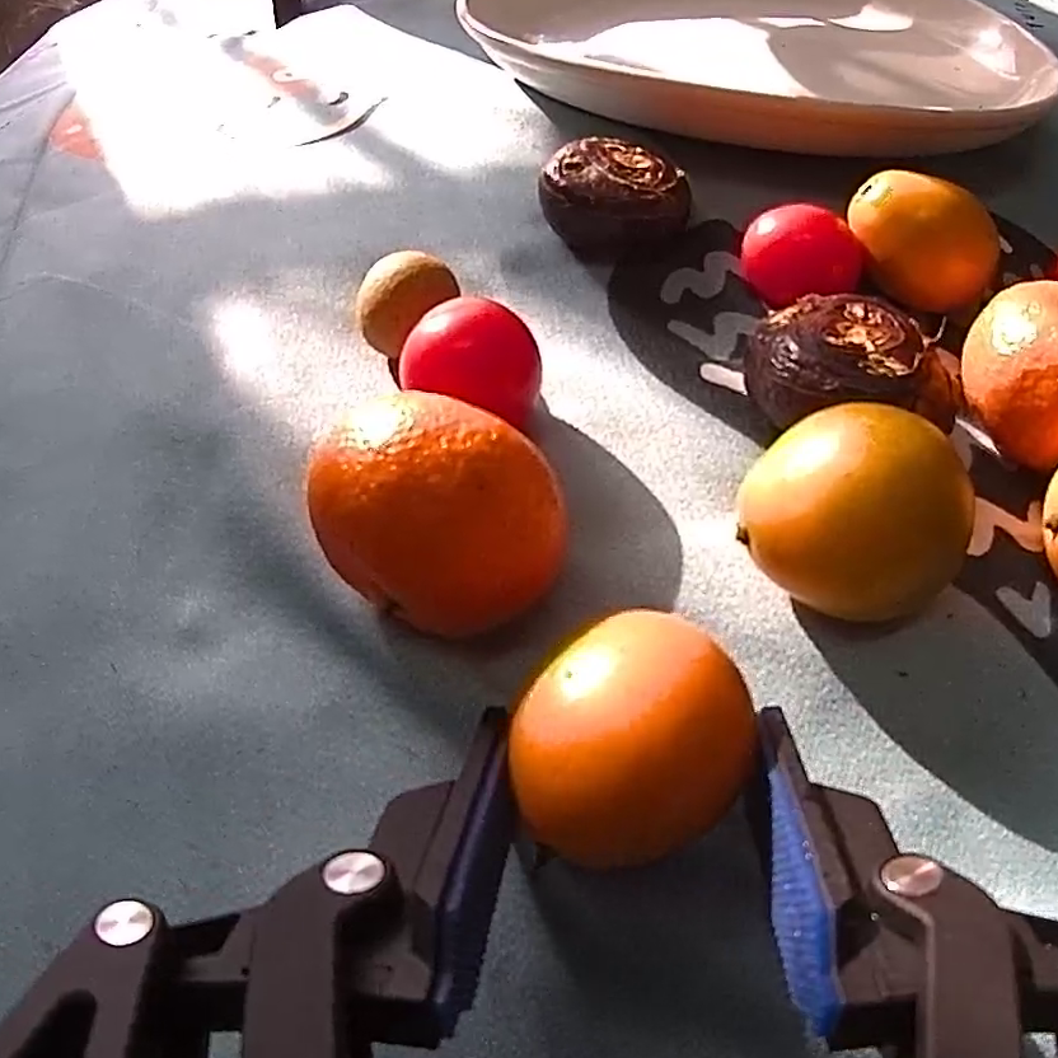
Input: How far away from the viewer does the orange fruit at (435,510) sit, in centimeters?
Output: About 11.4 centimeters.
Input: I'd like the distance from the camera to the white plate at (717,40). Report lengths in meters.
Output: About 0.303 meters.
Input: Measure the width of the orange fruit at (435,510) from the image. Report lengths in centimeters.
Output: About 4.4 centimeters.
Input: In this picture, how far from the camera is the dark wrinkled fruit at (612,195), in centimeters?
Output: About 19.2 centimeters.
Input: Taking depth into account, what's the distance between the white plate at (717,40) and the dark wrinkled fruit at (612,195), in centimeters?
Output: About 17.9 centimeters.
